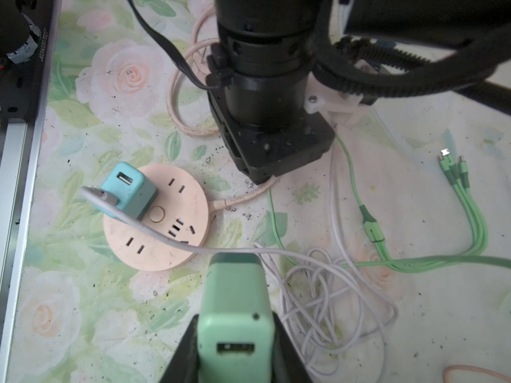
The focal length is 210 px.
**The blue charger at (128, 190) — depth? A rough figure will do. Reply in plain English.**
From where the picture was taken, the blue charger at (128, 190) is about 18 centimetres away.

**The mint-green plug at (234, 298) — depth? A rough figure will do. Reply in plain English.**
From where the picture was taken, the mint-green plug at (234, 298) is about 8 centimetres away.

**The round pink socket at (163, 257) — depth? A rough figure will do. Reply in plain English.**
From where the picture was taken, the round pink socket at (163, 257) is about 20 centimetres away.

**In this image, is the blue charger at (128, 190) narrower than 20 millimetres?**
No.

